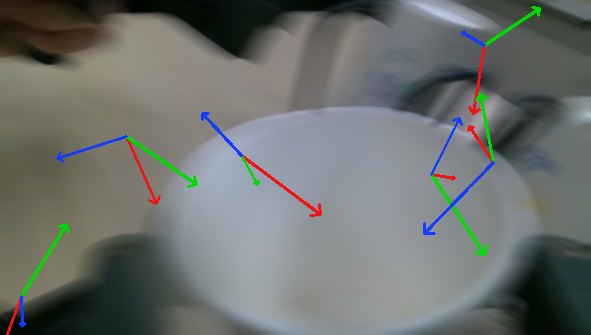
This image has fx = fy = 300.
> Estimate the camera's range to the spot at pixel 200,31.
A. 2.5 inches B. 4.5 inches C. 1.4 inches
B
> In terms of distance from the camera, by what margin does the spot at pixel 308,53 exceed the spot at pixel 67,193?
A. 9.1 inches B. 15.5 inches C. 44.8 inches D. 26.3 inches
A
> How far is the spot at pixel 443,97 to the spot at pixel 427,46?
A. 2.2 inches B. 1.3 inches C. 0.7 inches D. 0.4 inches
B
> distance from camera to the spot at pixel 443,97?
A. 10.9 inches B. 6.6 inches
B
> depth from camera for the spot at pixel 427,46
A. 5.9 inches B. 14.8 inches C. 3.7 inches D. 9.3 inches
A
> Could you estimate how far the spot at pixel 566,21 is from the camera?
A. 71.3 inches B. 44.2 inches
B
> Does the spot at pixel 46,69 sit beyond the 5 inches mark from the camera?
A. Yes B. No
A
